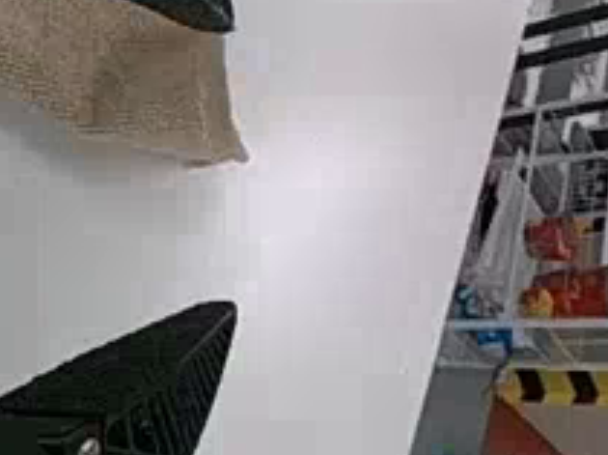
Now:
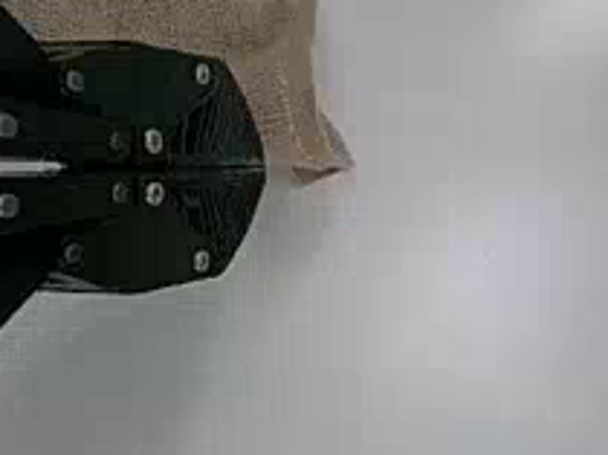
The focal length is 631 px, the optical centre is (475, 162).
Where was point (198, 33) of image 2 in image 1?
[112, 30]
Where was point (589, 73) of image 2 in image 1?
[438, 62]
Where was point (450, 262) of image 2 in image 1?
[312, 230]
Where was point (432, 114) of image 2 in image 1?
[306, 100]
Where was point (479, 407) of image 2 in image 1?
[326, 347]
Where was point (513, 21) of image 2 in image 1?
[381, 12]
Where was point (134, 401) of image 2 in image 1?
[57, 352]
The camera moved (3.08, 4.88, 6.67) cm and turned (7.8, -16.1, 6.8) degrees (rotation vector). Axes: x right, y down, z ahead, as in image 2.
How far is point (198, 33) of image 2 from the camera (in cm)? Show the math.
Same point in image 1: (112, 30)
Lens distortion: small
Corrected for the turn = (112, 30) rotated by (-7.8, 16.1, -6.8) degrees = (317, 156)
Shift in y = 156 - 33 = 123 px
Pixels from centre = 156 - 162 = -6 px
Depth = (focal length * move down - pixels from centre * move ahead) / shift = (631 * 4.88 - (-6) * 6.67) / 123 = (3079.28 - (-40.02)) / 123 = 3119.3 / 123 = 25.4 cm
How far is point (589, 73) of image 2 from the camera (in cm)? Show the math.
Same point in image 1: (438, 62)
Lens distortion: small
Corrected for the turn = (438, 62) rotated by (-7.8, 16.1, -6.8) degrees = (610, 142)
Shift in y = 142 - 73 = 69 px
Pixels from centre = 142 - 162 = -20 px
Depth = (focal length * move down - pixels from centre * move ahead) / shift = (631 * 4.88 - (-20) * 6.67) / 69 = (3079.28 - (-133.4)) / 69 = 3212.68 / 69 = 46.6 cm
